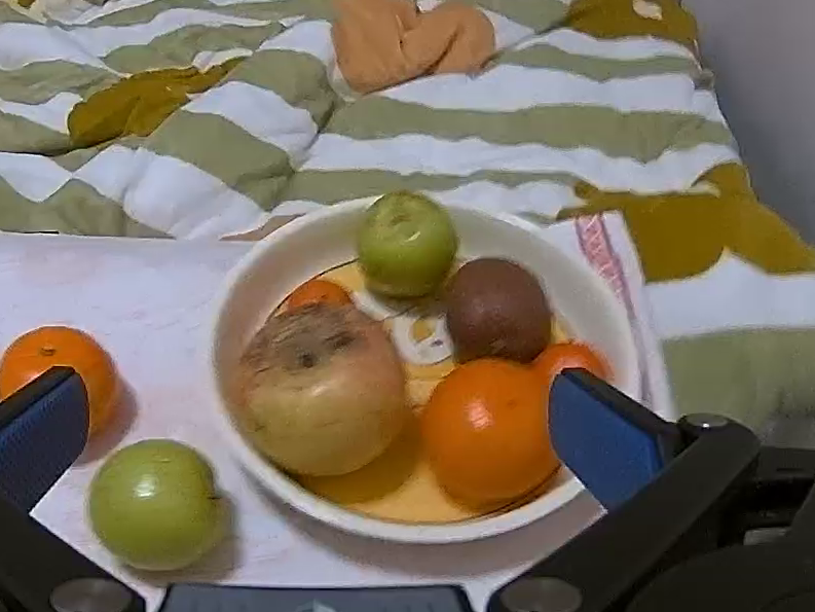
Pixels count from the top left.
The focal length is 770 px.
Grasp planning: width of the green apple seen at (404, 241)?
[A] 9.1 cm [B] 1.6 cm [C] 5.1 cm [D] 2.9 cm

C

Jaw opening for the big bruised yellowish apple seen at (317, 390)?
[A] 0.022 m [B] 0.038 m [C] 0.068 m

C

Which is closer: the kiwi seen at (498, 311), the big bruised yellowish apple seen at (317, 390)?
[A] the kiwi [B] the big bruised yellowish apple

B

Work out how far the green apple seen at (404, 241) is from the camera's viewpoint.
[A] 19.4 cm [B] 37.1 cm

B

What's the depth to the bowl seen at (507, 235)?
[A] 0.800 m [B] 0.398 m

B

